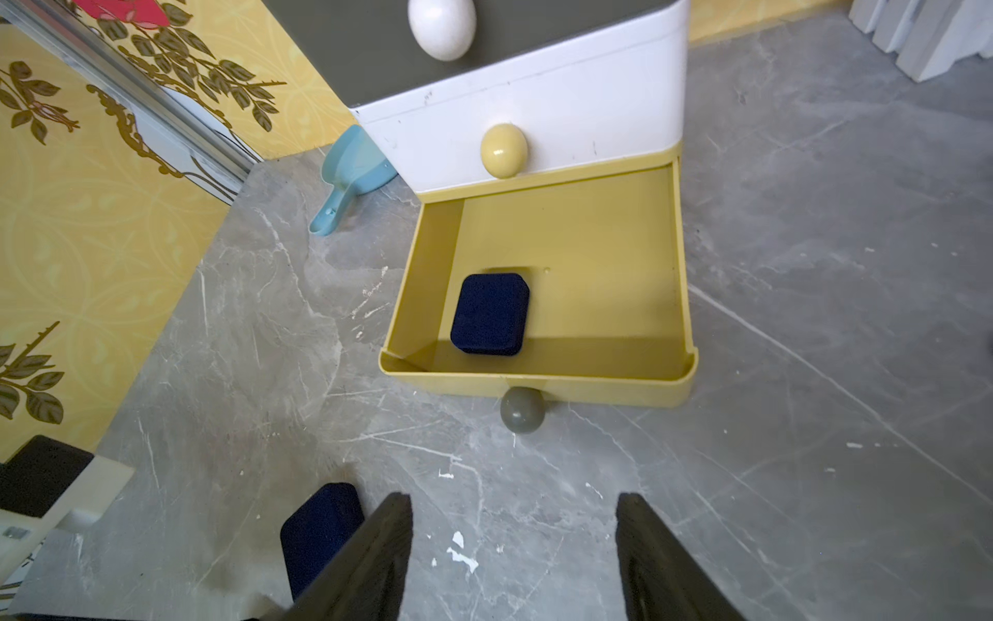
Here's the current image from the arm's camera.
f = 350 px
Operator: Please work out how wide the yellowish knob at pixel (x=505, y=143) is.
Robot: 2.7 centimetres
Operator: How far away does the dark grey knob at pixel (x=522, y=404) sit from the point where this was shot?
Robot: 21.4 centimetres
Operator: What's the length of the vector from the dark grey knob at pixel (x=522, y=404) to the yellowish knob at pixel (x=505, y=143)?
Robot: 14.3 centimetres
